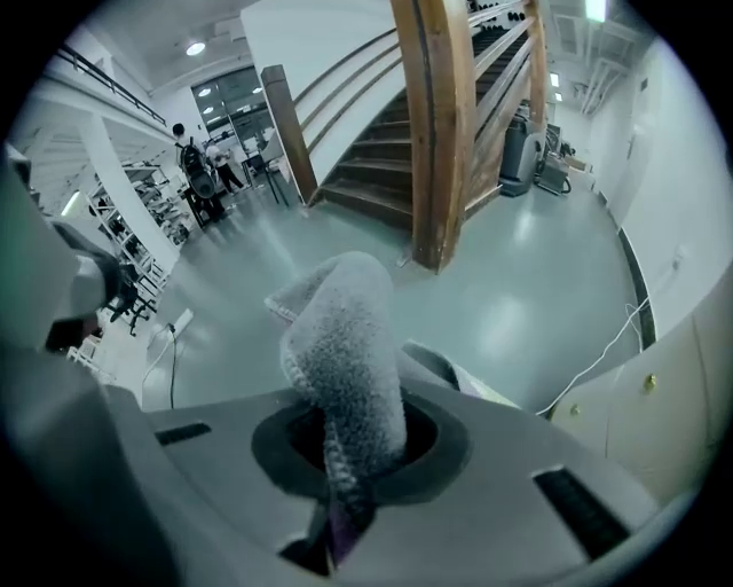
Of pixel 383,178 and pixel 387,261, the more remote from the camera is pixel 383,178.
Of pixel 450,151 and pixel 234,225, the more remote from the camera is pixel 234,225.
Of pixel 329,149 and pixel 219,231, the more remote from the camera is pixel 219,231.
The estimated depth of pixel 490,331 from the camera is 54.1 cm.
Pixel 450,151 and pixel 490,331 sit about 60.5 cm from each other.
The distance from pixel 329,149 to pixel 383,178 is 72.9 cm.
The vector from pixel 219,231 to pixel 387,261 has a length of 249.3 cm.
